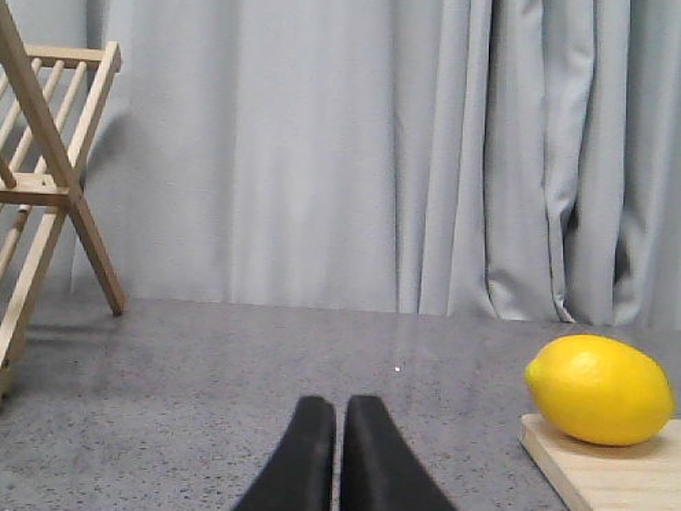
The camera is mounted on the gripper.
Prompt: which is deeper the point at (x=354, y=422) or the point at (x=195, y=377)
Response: That would be the point at (x=195, y=377).

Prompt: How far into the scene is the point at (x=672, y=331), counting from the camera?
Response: I'd say 78.7 centimetres.

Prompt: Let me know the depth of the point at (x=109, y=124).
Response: Somewhere near 74.5 centimetres.

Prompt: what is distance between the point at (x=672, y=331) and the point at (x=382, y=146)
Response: Around 39.7 centimetres, point to point.

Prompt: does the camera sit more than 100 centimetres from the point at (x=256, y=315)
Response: no

